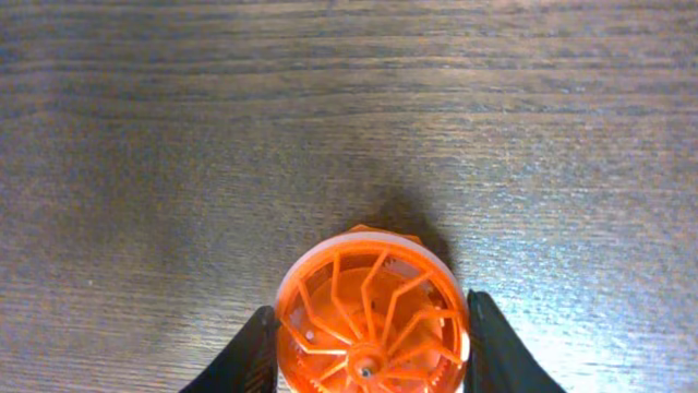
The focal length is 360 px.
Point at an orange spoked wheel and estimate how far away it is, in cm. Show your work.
Position in the image: (372, 311)
Edges: (276, 310), (466, 308)
Apparent size = √((466 − 276)² + (310 − 308)²) = 190 px
Actual size ≈ 4.6 cm
Depth = focal length × actual size ÷ apparent size = 360 × 4.6 ÷ 190 = 8.7 cm
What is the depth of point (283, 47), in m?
0.110
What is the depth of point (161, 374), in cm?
12.1
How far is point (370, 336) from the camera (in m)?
0.080
